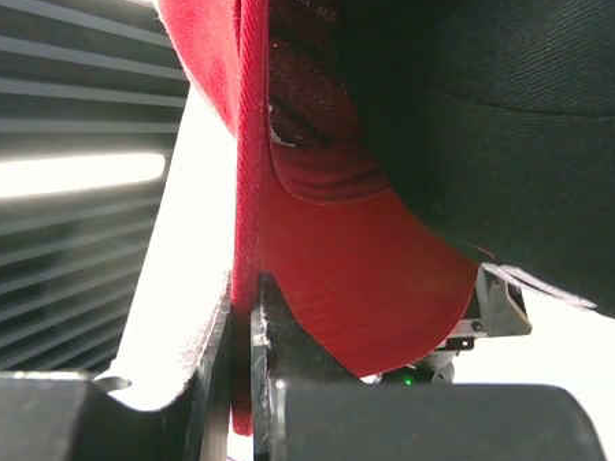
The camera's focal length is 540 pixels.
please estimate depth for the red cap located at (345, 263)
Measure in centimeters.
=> Approximately 20.1 centimeters.
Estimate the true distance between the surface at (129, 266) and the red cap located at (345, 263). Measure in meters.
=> It comes to 3.067 meters.
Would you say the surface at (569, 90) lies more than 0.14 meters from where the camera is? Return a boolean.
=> false
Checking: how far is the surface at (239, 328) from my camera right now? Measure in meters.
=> Its depth is about 0.100 meters.
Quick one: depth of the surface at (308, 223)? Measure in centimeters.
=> The depth is 18.9 centimeters.
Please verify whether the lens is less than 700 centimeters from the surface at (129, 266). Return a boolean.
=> true
